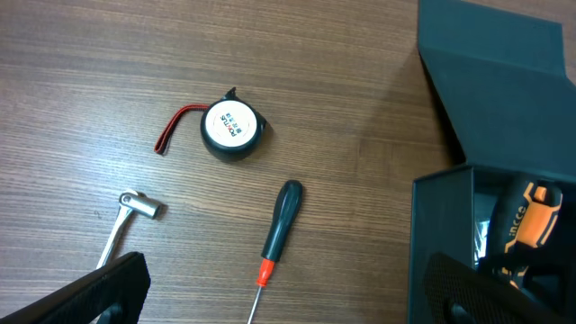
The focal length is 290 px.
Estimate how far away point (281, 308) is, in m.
0.266
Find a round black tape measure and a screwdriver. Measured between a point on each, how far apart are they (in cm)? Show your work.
Round black tape measure: at (232, 124), depth ≈ 25.6 cm
Screwdriver: at (289, 201), depth ≈ 26.8 cm
Gap in the image plane ≈ 8.5 cm
Depth gap = 26.8 − 25.6 = 1.2 cm
Straight-line distance = √(gap in the image plane² + depth gap²) = √(8.5² + 1.2²) = 8.6 cm
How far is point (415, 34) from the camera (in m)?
0.351
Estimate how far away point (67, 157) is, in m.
0.267
